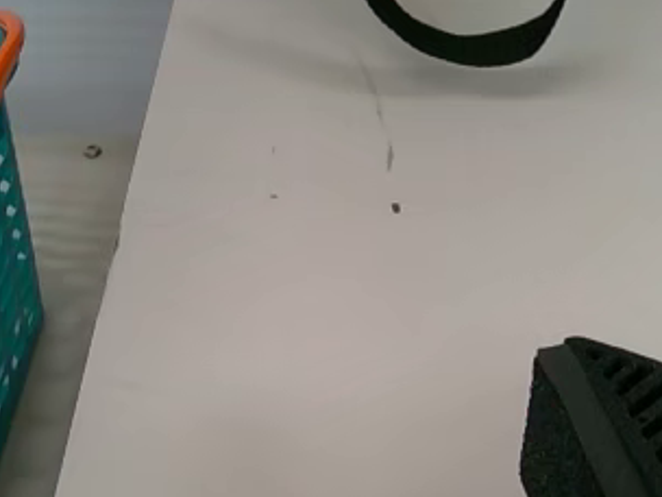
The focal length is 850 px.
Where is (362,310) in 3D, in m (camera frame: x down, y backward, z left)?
(0.027, -0.361, -0.013)

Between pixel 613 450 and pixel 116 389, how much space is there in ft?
0.875

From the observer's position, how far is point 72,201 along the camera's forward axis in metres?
0.604

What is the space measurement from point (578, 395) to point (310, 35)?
41.7cm

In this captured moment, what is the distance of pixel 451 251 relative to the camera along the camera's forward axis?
0.384m

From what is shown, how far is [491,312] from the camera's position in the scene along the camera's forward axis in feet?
1.186

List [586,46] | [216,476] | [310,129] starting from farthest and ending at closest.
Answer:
[586,46], [310,129], [216,476]

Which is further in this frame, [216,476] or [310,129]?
[310,129]

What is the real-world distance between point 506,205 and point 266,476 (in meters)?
0.177

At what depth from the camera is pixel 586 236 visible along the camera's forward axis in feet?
1.290

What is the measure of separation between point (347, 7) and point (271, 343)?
0.824 ft

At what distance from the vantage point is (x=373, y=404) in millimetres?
330

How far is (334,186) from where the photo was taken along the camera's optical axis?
0.412 m

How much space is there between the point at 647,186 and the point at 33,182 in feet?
1.386

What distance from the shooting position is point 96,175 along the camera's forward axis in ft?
2.046

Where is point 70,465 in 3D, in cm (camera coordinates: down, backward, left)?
(8.1, -30.9, 9.7)

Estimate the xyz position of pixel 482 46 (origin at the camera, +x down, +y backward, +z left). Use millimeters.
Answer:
(-95, -409, -72)

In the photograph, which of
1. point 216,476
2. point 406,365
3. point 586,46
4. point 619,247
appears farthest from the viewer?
point 586,46

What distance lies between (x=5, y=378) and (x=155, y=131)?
0.161 metres

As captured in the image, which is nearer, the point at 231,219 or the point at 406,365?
the point at 406,365

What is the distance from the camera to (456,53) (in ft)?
1.348

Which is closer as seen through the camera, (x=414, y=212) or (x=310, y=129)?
(x=414, y=212)

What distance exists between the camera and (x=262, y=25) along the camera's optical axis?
19.83 inches
